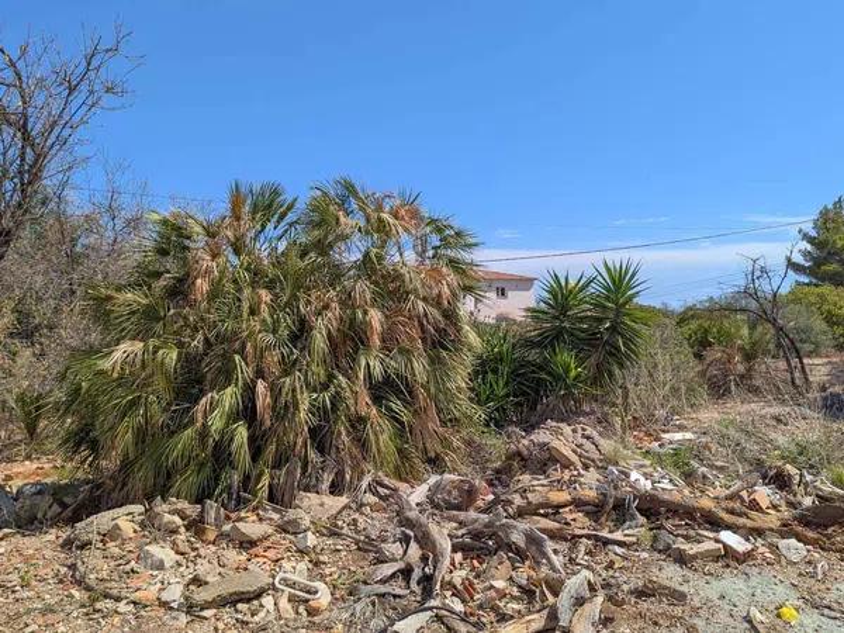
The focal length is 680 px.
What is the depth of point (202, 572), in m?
4.74
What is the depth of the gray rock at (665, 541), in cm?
534.0
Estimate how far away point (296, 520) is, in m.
5.52
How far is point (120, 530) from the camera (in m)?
5.38
